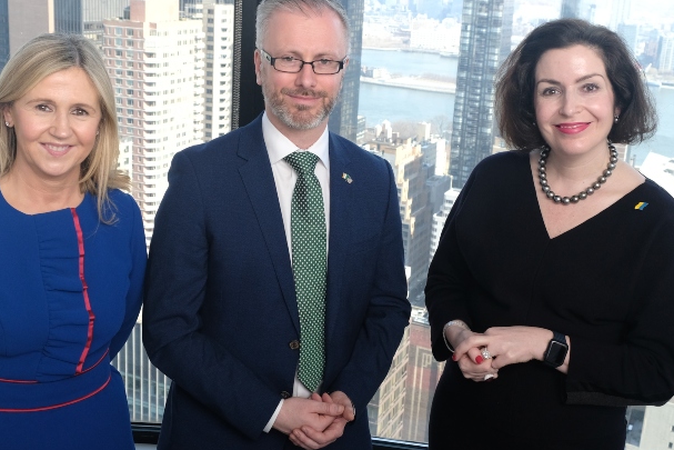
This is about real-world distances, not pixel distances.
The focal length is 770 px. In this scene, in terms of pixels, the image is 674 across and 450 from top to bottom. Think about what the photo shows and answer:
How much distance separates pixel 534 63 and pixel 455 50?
612mm

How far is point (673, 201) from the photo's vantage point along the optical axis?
1.72 m

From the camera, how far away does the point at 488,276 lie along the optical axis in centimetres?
183

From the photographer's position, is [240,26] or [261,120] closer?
[261,120]

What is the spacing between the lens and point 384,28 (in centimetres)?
241

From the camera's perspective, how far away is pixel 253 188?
5.93ft

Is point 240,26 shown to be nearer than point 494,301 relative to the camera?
No

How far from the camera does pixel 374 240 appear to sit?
194 cm

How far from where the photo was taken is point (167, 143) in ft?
8.37

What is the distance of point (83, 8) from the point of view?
2.42 m

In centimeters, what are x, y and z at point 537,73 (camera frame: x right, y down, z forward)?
(46, -35, 175)

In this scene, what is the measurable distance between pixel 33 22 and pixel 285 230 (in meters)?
1.24

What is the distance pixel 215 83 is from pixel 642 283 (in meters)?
1.44

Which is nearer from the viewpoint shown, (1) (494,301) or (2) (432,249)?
(1) (494,301)

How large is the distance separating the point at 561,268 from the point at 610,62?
480 millimetres

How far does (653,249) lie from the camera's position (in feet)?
5.53

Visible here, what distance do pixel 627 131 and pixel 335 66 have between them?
72cm

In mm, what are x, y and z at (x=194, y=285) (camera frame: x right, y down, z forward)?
(-333, 140, 1805)

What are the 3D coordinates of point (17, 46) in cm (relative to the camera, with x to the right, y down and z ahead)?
(-105, -58, 248)

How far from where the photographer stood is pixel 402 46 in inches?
95.1

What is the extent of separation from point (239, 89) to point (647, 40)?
49.3 inches
